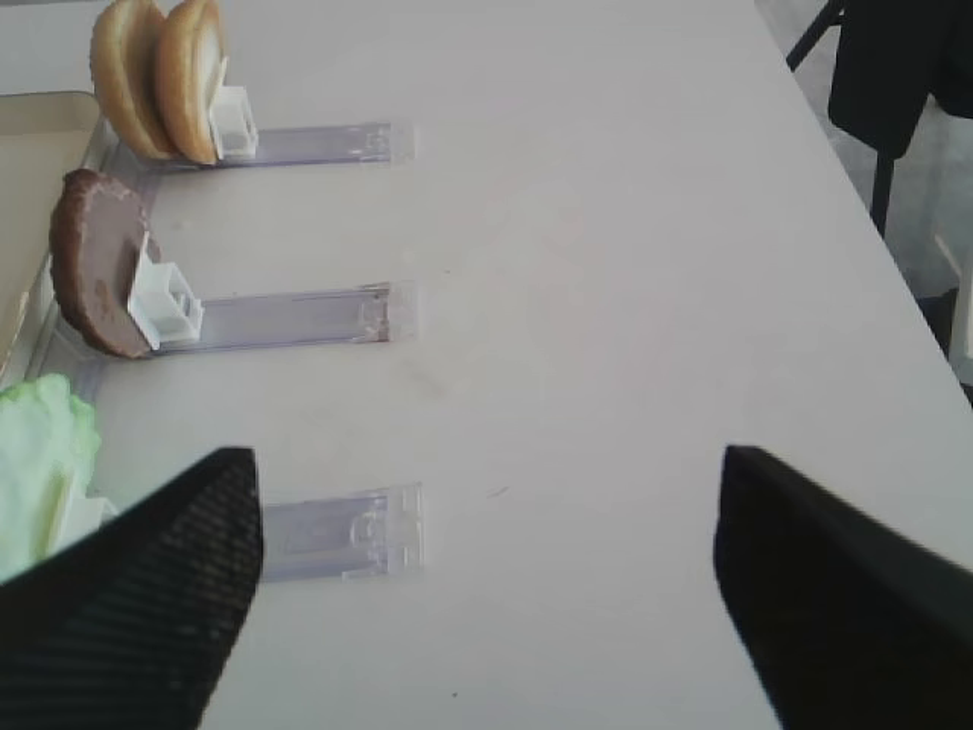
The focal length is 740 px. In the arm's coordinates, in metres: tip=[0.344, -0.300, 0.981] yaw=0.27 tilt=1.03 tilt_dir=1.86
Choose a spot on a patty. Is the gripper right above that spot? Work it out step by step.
Patty: at (96, 283)
Spot straight below the gripper: (502, 719)
Gap right in the image ~ -0.161 m
Gap up in the image ~ 0.148 m
Image right, in the arm's axes = (cos(yaw), sin(yaw)) = (cos(0.27), sin(0.27)) = (0.964, 0.267)
Image up, in the arm's axes = (-sin(yaw), cos(yaw)) = (-0.267, 0.964)
Move = gap right * image right + gap up * image up = -0.161 * (0.964, 0.267) + 0.148 * (-0.267, 0.964) = (-0.195, 0.100) m
Target = tip + move = (0.344, -0.300) + (-0.195, 0.100) = (0.149, -0.200) m
Length of the move = sqrt((-0.195)**2 + 0.100**2) = 0.219 m
Lined up (within 0.02 m)? 0.219 >= 0.02, so no
